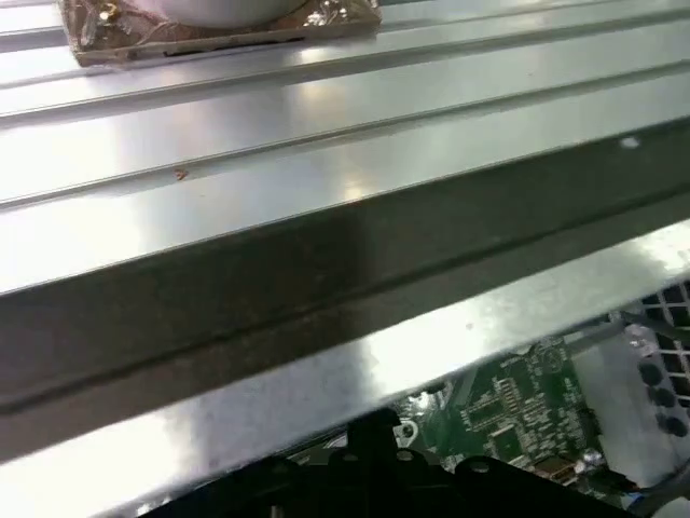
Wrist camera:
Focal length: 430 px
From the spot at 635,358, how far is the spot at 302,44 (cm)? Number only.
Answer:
25.7
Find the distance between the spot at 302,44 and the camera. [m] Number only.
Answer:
0.228
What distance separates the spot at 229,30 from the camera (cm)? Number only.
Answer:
21.3
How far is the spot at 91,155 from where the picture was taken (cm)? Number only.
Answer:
18.9
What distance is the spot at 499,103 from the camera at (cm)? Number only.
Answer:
23.7
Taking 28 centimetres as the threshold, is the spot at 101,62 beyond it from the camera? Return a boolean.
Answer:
False
